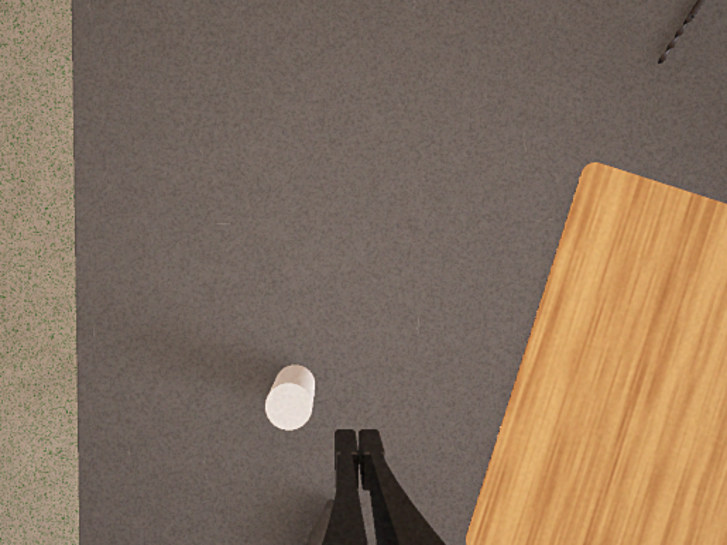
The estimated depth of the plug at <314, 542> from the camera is thirty centimetres.
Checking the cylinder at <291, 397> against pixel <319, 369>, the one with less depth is the cylinder at <291, 397>.
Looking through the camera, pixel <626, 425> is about thirty-four centimetres away.
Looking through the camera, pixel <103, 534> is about thirty-one centimetres away.
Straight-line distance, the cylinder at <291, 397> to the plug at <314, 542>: eleven centimetres.
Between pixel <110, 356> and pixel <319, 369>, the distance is fifteen centimetres.
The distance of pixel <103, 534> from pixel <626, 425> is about thirty-seven centimetres.
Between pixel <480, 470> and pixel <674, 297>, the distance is eighteen centimetres.
